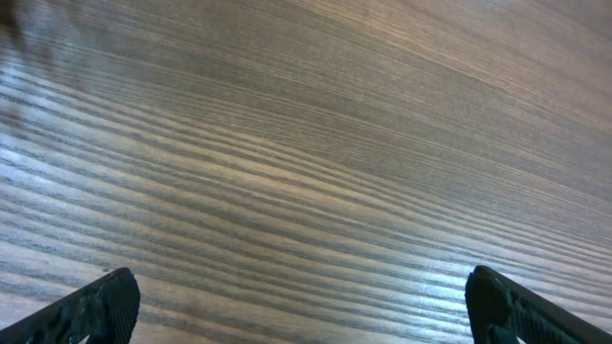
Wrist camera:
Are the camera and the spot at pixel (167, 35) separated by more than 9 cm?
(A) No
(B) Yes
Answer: B
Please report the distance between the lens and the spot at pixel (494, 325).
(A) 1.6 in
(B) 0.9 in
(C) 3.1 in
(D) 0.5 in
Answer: C
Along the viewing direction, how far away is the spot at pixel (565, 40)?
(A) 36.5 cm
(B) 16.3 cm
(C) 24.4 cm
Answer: A
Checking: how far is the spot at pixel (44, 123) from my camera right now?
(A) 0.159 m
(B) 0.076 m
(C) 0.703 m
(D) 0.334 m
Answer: A
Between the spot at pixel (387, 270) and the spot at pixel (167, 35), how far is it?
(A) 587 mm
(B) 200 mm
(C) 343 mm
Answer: B
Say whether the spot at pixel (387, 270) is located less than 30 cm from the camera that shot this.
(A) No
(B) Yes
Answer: B
